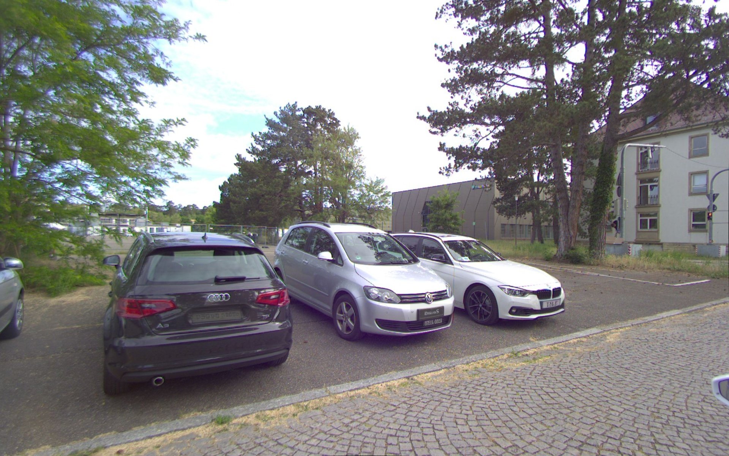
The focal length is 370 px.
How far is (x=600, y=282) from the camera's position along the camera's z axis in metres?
10.9

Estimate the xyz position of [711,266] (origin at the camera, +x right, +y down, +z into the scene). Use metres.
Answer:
(12.86, 1.28, 13.97)

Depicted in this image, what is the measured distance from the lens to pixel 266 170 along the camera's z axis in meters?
48.7

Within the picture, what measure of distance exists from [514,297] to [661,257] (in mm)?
16379

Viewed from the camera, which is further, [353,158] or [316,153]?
[316,153]

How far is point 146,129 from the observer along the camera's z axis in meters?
8.05

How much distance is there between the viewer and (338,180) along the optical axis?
41.4m

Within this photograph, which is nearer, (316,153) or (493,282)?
(493,282)

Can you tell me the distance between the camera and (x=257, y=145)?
49867 mm

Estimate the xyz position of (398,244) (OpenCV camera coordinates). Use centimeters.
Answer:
(53, 23, 651)

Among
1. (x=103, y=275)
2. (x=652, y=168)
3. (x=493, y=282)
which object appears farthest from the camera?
(x=652, y=168)

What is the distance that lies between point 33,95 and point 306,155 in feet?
127

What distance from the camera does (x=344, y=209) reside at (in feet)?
153

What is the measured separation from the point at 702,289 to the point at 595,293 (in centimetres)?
383

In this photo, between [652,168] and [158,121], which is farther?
[652,168]

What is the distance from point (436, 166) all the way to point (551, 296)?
14862 mm

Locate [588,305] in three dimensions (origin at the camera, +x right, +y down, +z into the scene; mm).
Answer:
(4566, 1481, 7721)

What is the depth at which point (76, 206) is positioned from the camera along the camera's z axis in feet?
45.9

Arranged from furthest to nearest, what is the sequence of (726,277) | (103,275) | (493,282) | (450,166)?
(450,166) → (726,277) → (103,275) → (493,282)

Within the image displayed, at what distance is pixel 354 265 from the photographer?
17.4 feet

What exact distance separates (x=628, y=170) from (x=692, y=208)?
23.0 feet

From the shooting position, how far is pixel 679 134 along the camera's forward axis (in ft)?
123

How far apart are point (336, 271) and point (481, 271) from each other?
2.61 meters
